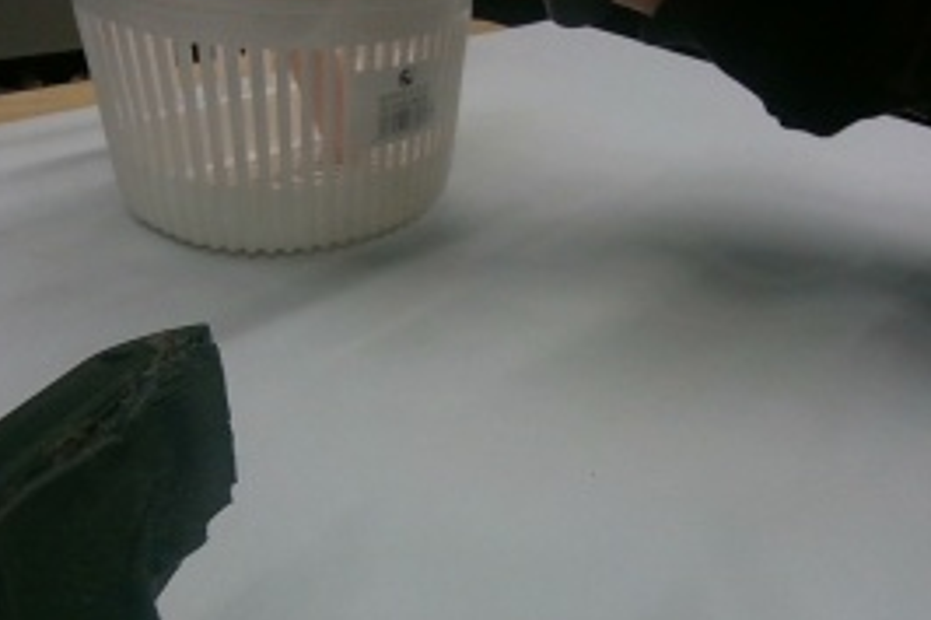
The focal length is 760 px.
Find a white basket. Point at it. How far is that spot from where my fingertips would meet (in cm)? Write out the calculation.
Where the fingertips would meet: pixel (590, 380), depth ≈ 11.4 cm
White basket: pixel (274, 103), depth ≈ 26.5 cm
Ahead = object depth - fingertip depth = 26.5 - 11.4 = 15.1 cm
Right of the fingertips ≈ -9.7 cm
Down from the fingertips ≈ -8.7 cm
Distance = √(ahead² + right² + down²) = √(15.1² + (-9.7)² + (-8.7)²) = 19.9 cm
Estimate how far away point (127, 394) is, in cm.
7.2
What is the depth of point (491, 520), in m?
0.21
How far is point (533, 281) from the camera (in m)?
0.31
